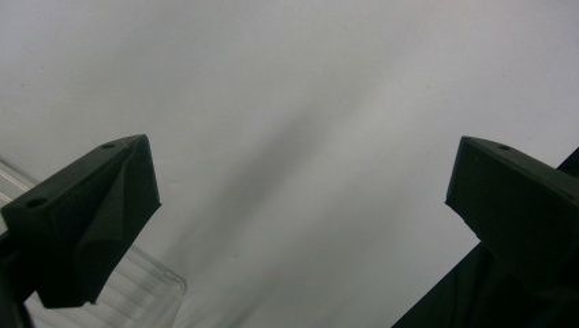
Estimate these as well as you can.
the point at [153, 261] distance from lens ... 17 cm
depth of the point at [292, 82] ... 16 cm
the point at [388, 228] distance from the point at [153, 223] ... 14 cm
